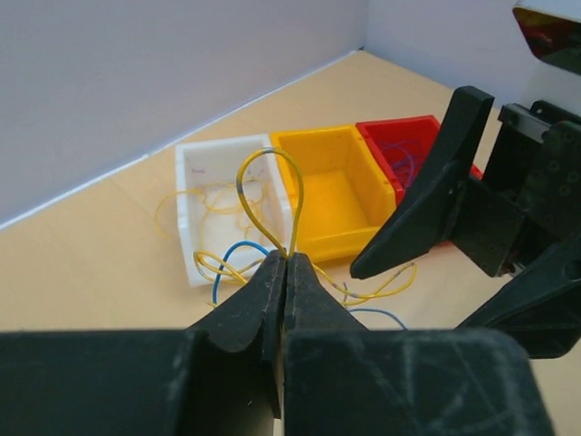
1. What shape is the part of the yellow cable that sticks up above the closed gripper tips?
It curves into a narrow, upright loop.
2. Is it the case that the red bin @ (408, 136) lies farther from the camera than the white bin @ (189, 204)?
yes
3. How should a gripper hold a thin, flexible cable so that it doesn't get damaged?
Grip it gently and avoid sharp bends.
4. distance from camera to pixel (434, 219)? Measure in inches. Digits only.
9.1
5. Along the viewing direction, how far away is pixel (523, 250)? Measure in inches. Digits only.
8.6
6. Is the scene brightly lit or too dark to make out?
The scene is brightly lit and easy to make out.
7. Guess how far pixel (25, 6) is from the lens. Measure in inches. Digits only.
16.2
